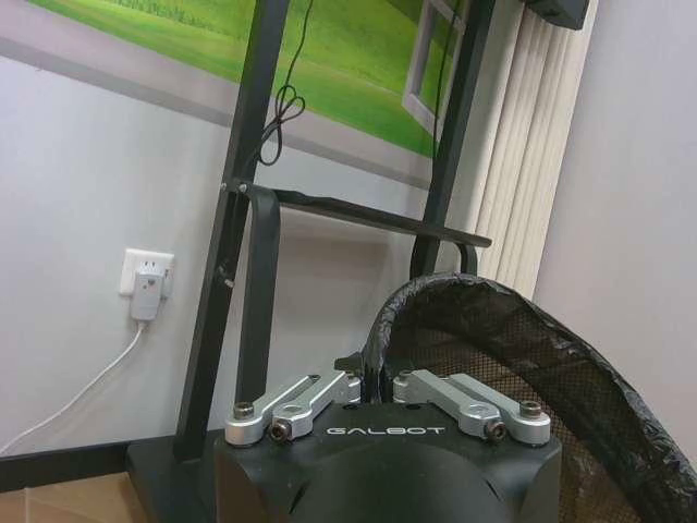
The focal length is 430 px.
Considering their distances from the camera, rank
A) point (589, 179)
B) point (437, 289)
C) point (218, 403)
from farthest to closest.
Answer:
point (589, 179), point (218, 403), point (437, 289)

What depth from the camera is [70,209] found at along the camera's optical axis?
69.6cm

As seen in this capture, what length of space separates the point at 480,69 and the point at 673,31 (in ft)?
1.715

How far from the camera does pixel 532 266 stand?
49.90 inches

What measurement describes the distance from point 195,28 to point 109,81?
7.01 inches

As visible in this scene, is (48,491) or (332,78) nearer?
(48,491)

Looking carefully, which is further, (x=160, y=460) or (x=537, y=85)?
(x=537, y=85)

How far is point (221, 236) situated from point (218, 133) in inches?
9.08

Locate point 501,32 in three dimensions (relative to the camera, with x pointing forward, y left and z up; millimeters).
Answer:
(1061, -373, 583)

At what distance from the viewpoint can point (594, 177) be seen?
4.038ft

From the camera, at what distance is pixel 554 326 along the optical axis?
0.298m

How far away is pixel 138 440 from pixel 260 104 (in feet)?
2.121

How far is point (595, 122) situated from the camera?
48.81 inches

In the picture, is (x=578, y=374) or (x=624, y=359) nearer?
(x=578, y=374)

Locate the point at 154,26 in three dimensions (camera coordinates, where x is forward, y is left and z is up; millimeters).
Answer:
(715, 333, 403)

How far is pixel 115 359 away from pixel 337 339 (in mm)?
499

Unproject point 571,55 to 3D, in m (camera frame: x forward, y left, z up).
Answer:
(1.195, -0.616, 0.593)

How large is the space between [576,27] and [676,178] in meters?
0.457

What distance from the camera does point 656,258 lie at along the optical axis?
110.2 cm

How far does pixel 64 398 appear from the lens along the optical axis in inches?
29.32

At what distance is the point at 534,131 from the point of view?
1162 millimetres

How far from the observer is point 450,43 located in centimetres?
110.9

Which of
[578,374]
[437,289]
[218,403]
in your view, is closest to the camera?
[437,289]
